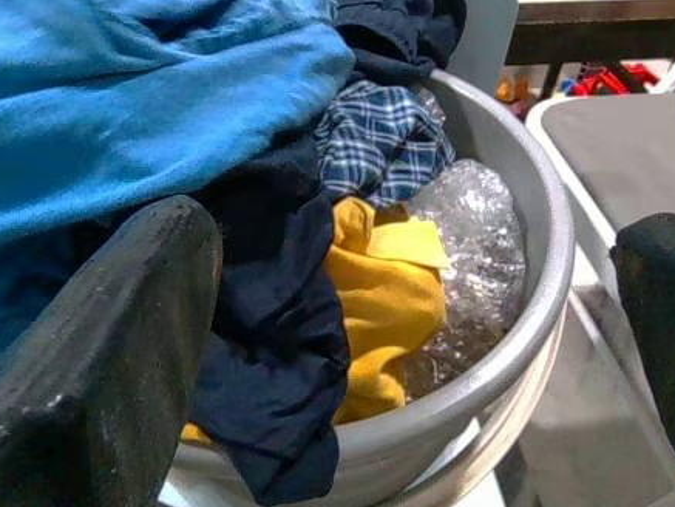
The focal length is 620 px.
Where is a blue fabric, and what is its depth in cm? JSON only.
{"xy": [269, 393], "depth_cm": 25.3}
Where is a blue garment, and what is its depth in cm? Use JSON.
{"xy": [399, 22], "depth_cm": 44.3}
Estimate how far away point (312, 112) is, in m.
0.288
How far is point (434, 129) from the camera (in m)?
0.378
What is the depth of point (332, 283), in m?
0.273
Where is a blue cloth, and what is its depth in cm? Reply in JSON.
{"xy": [87, 79], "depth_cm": 25.6}
